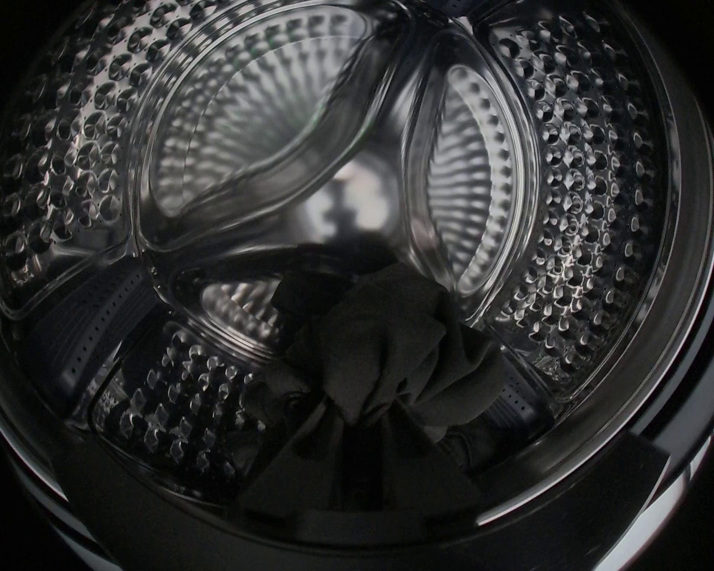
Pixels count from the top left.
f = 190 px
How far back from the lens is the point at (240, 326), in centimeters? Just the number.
22.8

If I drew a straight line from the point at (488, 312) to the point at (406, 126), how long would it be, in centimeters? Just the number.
27.4

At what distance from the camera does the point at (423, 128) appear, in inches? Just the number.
5.2

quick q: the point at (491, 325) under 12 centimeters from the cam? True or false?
false

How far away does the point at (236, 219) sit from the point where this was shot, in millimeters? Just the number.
149

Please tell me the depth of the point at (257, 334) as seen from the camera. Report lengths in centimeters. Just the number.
23.9

